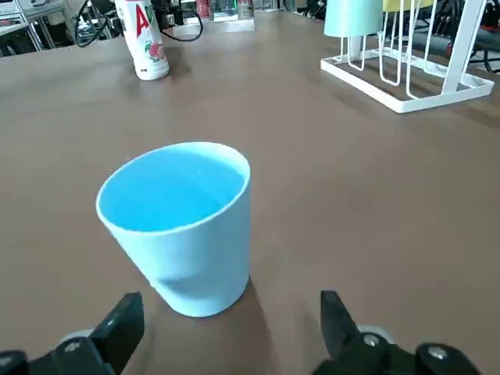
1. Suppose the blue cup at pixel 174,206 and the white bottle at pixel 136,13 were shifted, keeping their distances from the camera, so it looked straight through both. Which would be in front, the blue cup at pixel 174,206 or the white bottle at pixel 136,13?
The blue cup.
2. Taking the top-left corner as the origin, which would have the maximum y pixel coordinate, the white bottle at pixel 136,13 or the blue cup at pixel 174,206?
The blue cup.
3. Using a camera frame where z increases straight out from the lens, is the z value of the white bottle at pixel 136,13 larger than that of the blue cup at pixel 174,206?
Yes.
